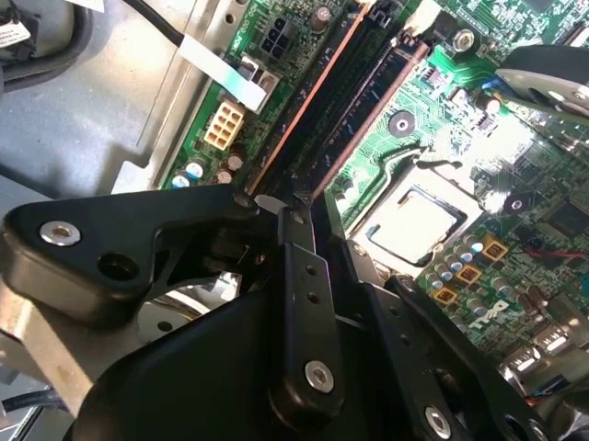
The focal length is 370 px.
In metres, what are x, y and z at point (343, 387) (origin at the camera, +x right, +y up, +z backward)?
(0.009, -0.029, -0.064)

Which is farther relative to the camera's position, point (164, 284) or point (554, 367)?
point (554, 367)

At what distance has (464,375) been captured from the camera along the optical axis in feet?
0.29

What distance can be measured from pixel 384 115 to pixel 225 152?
73 mm

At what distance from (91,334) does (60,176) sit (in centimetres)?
16.6

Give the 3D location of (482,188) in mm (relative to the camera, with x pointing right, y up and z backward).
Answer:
(93, 15, -178)

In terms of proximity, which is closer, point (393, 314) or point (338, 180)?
point (393, 314)

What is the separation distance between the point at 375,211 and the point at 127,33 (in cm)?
14.1

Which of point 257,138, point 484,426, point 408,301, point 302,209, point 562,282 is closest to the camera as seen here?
point 484,426

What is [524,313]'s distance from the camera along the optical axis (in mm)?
220

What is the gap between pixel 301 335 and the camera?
7.0cm

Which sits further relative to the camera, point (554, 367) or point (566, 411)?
point (554, 367)

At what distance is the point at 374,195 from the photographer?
17.9 centimetres

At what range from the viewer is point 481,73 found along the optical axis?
151mm

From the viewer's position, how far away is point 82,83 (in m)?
0.17

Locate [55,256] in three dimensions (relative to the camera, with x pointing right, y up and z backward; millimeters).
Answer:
(-41, -6, -63)

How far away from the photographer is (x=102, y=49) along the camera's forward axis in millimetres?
164

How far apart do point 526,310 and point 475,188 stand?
9.5 cm

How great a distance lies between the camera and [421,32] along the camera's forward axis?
13.0 cm

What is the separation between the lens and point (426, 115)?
6.33 inches

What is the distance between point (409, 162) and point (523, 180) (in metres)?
0.06

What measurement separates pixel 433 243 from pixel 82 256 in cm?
16.6

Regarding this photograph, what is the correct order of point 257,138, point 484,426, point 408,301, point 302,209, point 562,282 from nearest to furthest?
point 484,426 → point 408,301 → point 302,209 → point 257,138 → point 562,282
